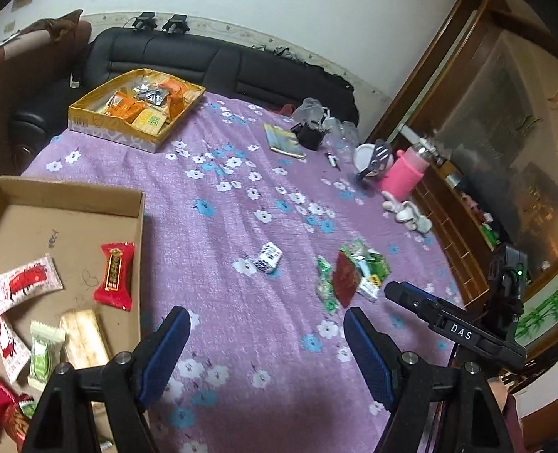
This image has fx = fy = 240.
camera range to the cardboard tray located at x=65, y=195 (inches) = 7
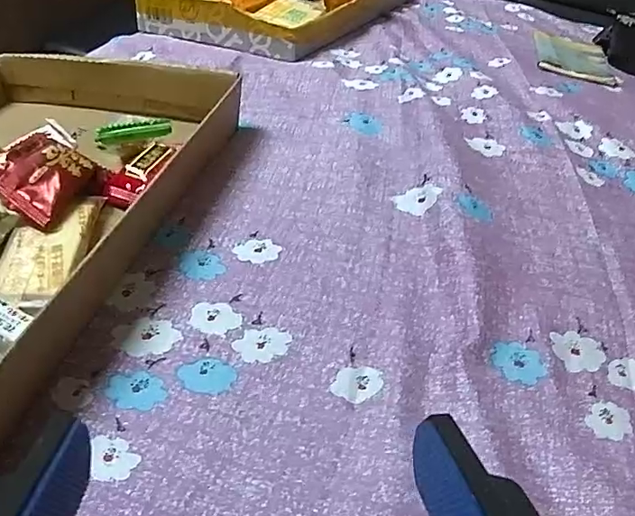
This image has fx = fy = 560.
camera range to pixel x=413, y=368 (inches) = 8
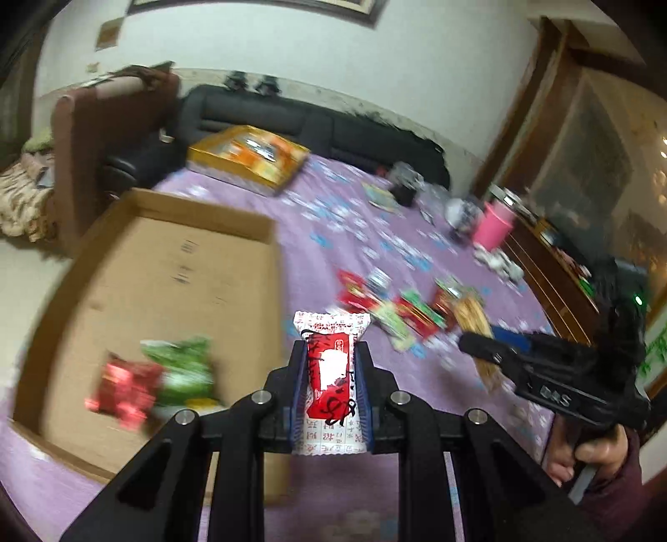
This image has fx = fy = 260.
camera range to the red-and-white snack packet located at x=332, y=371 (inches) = 4
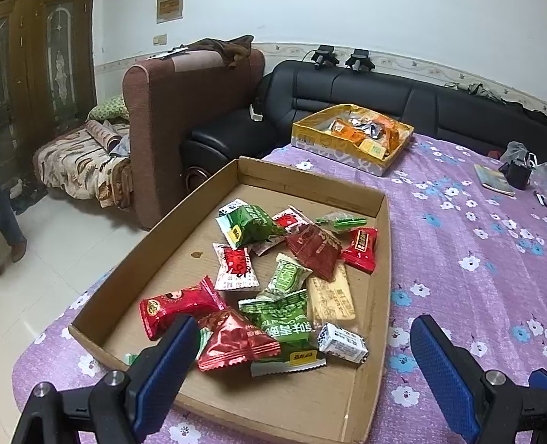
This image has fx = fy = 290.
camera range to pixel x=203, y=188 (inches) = 13
